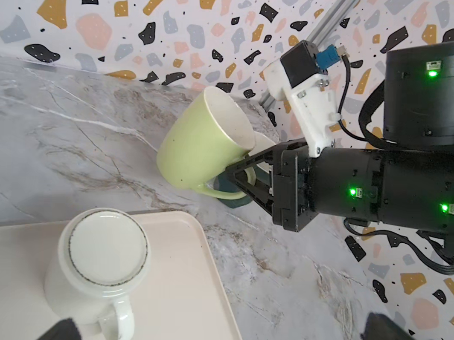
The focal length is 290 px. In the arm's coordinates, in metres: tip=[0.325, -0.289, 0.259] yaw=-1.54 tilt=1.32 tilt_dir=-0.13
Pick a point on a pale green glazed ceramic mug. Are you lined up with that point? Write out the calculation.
Pale green glazed ceramic mug: at (210, 136)
Spot straight below the gripper: below the image
Error right in the image ≈ 0.030 m
Error up in the image ≈ 0.198 m
Image right, in the arm's axes = (cos(yaw), sin(yaw)) = (cos(-1.54), sin(-1.54)) = (0.031, -1.000)
Image up, in the arm's axes = (-sin(yaw), cos(yaw)) = (1.000, 0.031)
Move = error right × image right + error up × image up = 0.030 × (0.031, -1.000) + 0.198 × (1.000, 0.031) = (0.199, -0.024) m
Target = tip + move = (0.325, -0.289) + (0.199, -0.024) = (0.524, -0.313) m
Distance to move = √(0.199² + (-0.024)²) = 0.200 m
Lined up (within 0.02 m)? 0.200 ≥ 0.02, so no
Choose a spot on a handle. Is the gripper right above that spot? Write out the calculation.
Handle: at (117, 323)
Spot straight below the gripper: below the image
Error right in the image ≈ 0.008 m
Error up in the image ≈ 0.061 m
Image right, in the arm's axes = (cos(yaw), sin(yaw)) = (cos(-1.54), sin(-1.54)) = (0.031, -1.000)
Image up, in the arm's axes = (-sin(yaw), cos(yaw)) = (1.000, 0.031)
Move = error right × image right + error up × image up = 0.008 × (0.031, -1.000) + 0.061 × (1.000, 0.031) = (0.061, -0.006) m
Target = tip + move = (0.325, -0.289) + (0.061, -0.006) = (0.386, -0.295) m
Distance to move = √(0.061² + (-0.006)²) = 0.061 m
Lined up (within 0.02 m)? 0.061 ≥ 0.02, so no
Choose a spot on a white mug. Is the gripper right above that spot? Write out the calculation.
White mug: at (100, 262)
Spot straight below the gripper: below the image
Error right in the image ≈ -0.025 m
Error up in the image ≈ 0.093 m
Image right, in the arm's axes = (cos(yaw), sin(yaw)) = (cos(-1.54), sin(-1.54)) = (0.031, -1.000)
Image up, in the arm's axes = (-sin(yaw), cos(yaw)) = (1.000, 0.031)
Move = error right × image right + error up × image up = -0.025 × (0.031, -1.000) + 0.093 × (1.000, 0.031) = (0.092, 0.028) m
Target = tip + move = (0.325, -0.289) + (0.092, 0.028) = (0.417, -0.261) m
Distance to move = √(0.092² + 0.028²) = 0.096 m
Lined up (within 0.02 m)? 0.096 ≥ 0.02, so no
